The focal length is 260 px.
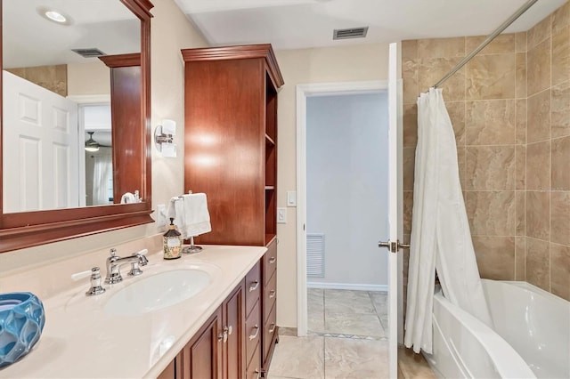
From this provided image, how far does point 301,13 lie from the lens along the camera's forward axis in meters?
1.79

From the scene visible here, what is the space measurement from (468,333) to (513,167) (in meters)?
1.37

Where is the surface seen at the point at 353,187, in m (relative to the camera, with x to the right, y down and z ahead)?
(0.81, -0.03, 3.13)

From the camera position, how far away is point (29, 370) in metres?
0.54

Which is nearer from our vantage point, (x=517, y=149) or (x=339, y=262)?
(x=517, y=149)

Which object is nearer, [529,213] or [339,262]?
[529,213]

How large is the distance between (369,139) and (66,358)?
3075mm

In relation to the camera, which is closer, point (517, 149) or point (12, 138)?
point (12, 138)

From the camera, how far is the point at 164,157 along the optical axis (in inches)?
61.6

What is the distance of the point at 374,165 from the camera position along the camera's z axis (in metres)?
3.09

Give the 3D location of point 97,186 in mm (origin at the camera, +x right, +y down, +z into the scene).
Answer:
(-796, -13, 1117)

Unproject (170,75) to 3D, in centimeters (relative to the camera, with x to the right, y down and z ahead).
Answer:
(-71, -71, 163)

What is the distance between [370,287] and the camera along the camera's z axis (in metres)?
3.15

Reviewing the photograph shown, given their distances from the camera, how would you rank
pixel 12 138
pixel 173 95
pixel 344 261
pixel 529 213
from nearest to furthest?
pixel 12 138
pixel 173 95
pixel 529 213
pixel 344 261

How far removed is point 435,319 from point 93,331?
1.94 meters

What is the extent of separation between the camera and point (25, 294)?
65 cm

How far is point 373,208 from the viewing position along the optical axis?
10.2ft

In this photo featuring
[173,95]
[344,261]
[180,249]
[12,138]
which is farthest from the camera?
[344,261]

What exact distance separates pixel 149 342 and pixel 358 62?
2.31m

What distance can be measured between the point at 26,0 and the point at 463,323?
2.36 metres

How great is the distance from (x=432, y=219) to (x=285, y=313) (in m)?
1.41

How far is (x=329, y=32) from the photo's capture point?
2.01 metres

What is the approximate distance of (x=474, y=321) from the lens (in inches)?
57.6
